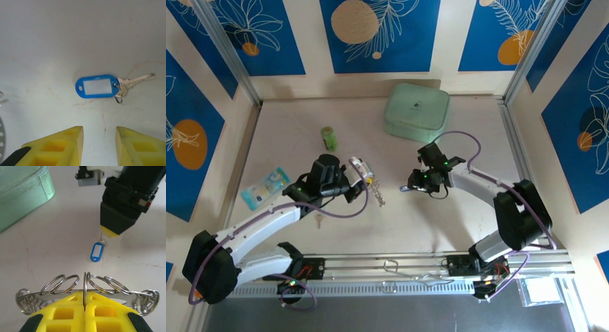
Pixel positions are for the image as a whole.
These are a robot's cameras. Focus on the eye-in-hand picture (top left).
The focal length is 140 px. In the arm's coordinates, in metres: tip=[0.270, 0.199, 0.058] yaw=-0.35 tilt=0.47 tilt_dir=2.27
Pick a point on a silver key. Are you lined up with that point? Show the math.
Silver key: pixel (137, 80)
Spot straight below the gripper: (118, 107)
Gap right in the picture ≈ 0.016 m
Gap up in the picture ≈ 0.029 m
Picture right, in the arm's axes = (cos(yaw), sin(yaw)) = (cos(-0.35), sin(-0.35)) = (0.939, -0.343)
Picture up, in the arm's axes = (-sin(yaw), cos(yaw)) = (0.343, 0.939)
Move = gap right × picture right + gap up × picture up = 0.016 × (0.939, -0.343) + 0.029 × (0.343, 0.939) = (0.025, 0.022) m
New position = tip + move = (0.270, 0.199) + (0.025, 0.022) = (0.295, 0.221) m
Length of the move = √(0.025² + 0.022²) = 0.033 m
Lined up (within 0.02 m)? 0.033 ≥ 0.02, so no
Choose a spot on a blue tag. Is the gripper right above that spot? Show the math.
Blue tag: pixel (97, 85)
Spot straight below the gripper: (118, 107)
Gap right in the picture ≈ -0.022 m
Gap up in the picture ≈ 0.021 m
Picture right, in the arm's axes = (cos(yaw), sin(yaw)) = (cos(-0.35), sin(-0.35)) = (0.939, -0.343)
Picture up, in the arm's axes = (-sin(yaw), cos(yaw)) = (0.343, 0.939)
Move = gap right × picture right + gap up × picture up = -0.022 × (0.939, -0.343) + 0.021 × (0.343, 0.939) = (-0.013, 0.027) m
New position = tip + move = (0.270, 0.199) + (-0.013, 0.027) = (0.257, 0.226) m
Length of the move = √((-0.013)² + 0.027²) = 0.030 m
Lined up (within 0.02 m)? 0.030 ≥ 0.02, so no
